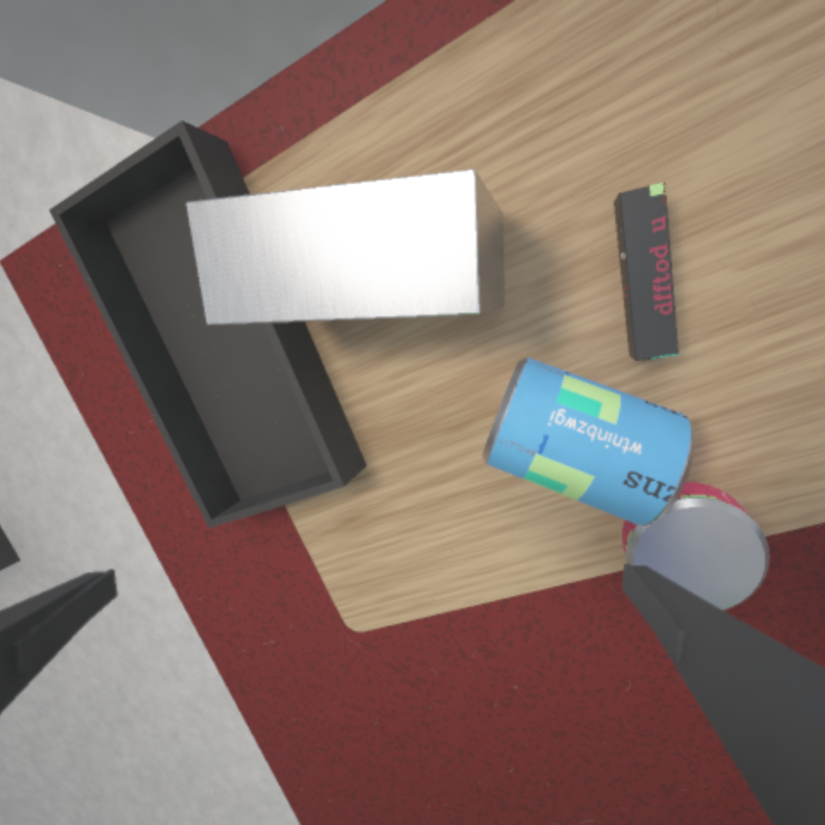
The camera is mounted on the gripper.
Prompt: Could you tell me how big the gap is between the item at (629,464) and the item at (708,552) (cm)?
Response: Roughly 0.4 centimetres.

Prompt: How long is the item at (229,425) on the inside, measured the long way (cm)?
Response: Roughly 24.9 centimetres.

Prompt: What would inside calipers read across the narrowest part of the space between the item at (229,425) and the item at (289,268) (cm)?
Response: Roughly 0.7 centimetres.

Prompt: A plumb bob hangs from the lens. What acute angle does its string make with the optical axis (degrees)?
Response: Roughly 23 degrees.

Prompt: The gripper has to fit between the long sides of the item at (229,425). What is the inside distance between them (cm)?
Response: Roughly 11.8 centimetres.

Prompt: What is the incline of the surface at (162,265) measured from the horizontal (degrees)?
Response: Roughly 0 degrees.

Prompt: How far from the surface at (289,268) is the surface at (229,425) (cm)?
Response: Roughly 20.8 centimetres.

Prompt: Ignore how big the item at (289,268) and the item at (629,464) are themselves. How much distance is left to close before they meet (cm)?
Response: Roughly 3.5 centimetres.

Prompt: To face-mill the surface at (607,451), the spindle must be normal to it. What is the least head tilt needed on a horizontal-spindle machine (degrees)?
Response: Roughly 76 degrees.

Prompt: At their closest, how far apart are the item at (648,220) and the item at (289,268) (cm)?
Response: Roughly 6.9 centimetres.

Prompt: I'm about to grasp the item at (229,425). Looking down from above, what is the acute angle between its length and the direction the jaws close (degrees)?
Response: Roughly 67 degrees.

